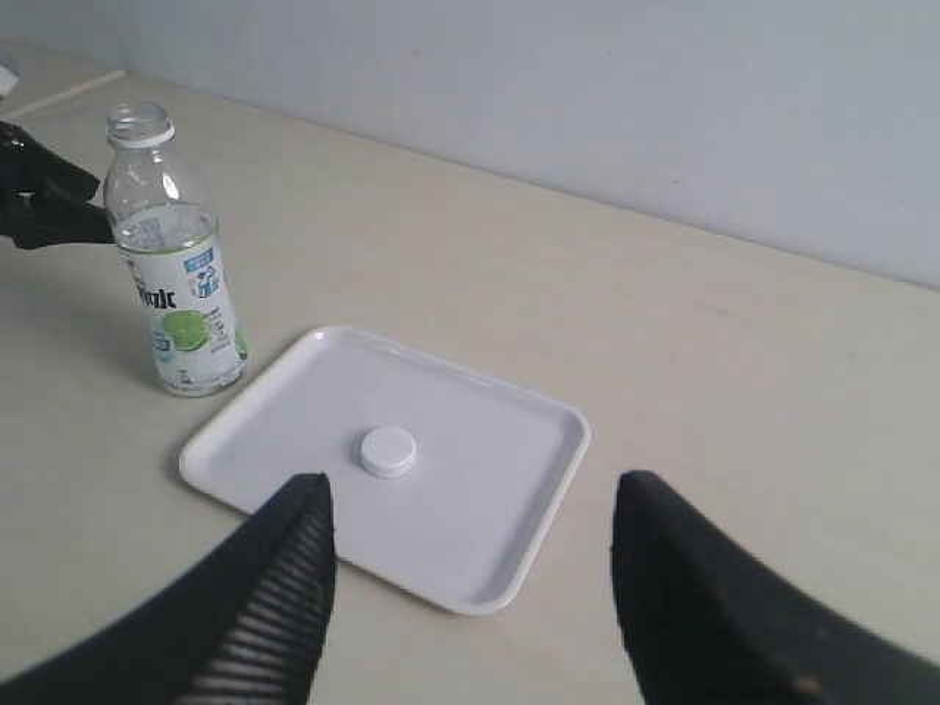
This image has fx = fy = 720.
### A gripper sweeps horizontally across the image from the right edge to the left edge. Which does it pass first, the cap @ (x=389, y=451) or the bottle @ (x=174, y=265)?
the cap

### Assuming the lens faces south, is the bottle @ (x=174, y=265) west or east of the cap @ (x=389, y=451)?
east

